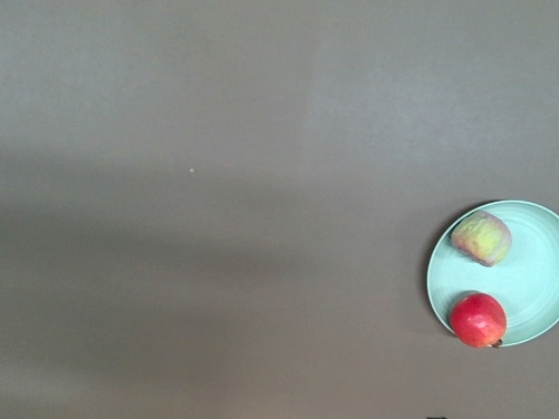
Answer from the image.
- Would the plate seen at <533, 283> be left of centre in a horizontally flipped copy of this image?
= yes
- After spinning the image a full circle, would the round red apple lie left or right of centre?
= right
